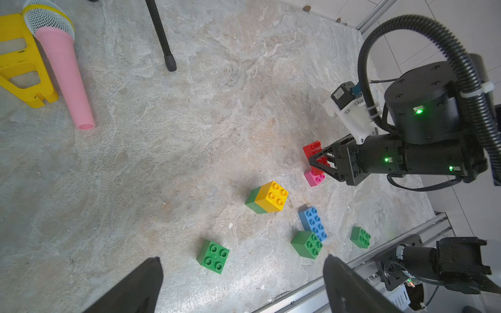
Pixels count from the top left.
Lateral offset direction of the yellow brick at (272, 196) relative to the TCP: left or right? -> right
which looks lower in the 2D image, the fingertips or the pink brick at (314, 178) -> the fingertips
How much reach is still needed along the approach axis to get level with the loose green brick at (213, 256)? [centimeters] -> approximately 9.9 centimeters
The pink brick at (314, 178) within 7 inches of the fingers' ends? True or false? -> false
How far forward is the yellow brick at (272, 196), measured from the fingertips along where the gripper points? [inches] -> approximately 5.8 inches
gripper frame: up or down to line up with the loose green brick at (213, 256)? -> down
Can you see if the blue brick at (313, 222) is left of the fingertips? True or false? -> false
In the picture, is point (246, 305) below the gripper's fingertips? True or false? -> true
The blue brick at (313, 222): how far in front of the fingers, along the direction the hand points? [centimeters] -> approximately 19.3 centimeters
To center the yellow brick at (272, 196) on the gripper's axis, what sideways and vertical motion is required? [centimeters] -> right by 4.3 centimeters, then down by 6.7 centimeters
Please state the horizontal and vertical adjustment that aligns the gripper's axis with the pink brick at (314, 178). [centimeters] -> right by 15.3 centimeters, then down by 10.6 centimeters
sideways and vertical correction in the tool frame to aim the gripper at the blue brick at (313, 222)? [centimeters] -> right by 13.7 centimeters, then down by 15.9 centimeters
